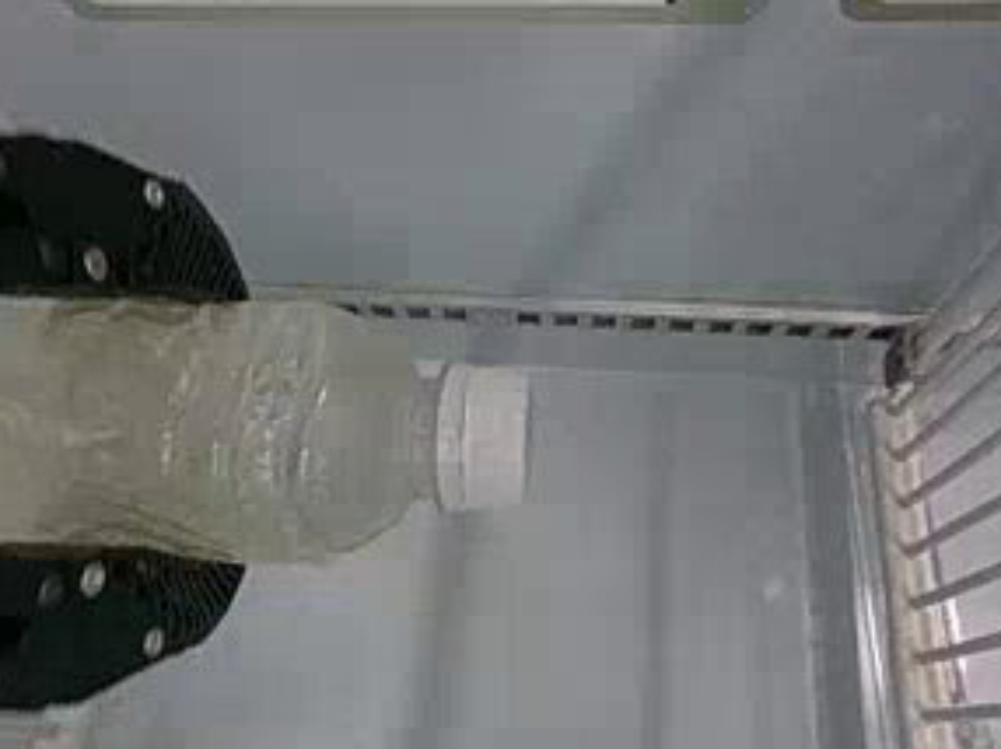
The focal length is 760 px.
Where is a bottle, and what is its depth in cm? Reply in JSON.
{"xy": [236, 432], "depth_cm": 14.2}
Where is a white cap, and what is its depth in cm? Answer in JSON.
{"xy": [481, 393], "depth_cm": 15.7}
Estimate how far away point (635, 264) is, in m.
0.255
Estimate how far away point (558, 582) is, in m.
0.283
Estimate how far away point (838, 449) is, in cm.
29.0
